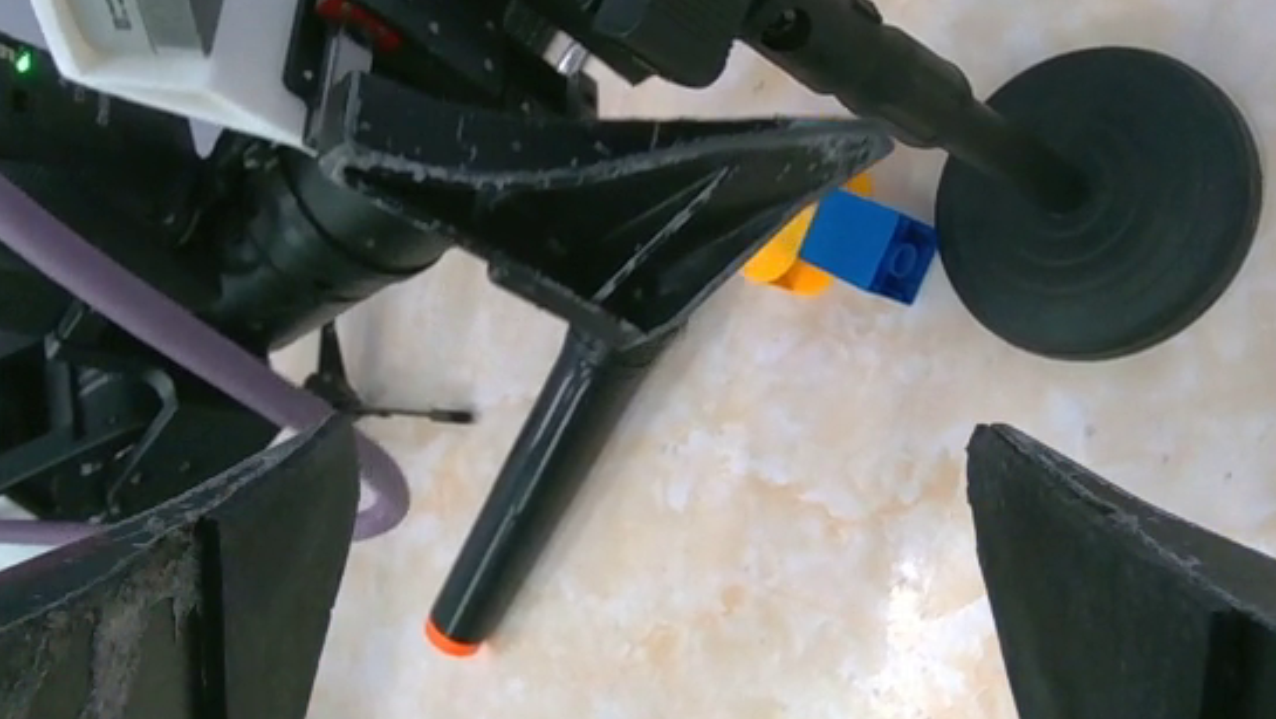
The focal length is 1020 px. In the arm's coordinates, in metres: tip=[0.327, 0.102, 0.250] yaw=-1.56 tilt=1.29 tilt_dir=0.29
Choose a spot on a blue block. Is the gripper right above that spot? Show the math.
Blue block: at (869, 244)
Spot straight below the gripper: (1185, 537)
Offset right in the image ≈ -0.087 m
Offset up in the image ≈ 0.109 m
Image right, in the arm's axes = (cos(yaw), sin(yaw)) = (cos(-1.56), sin(-1.56)) = (0.011, -1.000)
Image up, in the arm's axes = (-sin(yaw), cos(yaw)) = (1.000, 0.011)
Move = offset right * image right + offset up * image up = -0.087 * (0.011, -1.000) + 0.109 * (1.000, 0.011) = (0.108, 0.088) m
Goal = tip + move = (0.327, 0.102) + (0.108, 0.088) = (0.435, 0.190) m
Distance to move = sqrt(0.108^2 + 0.088^2) = 0.139 m
Lined up (within 0.02 m)? 0.139 >= 0.02, so no
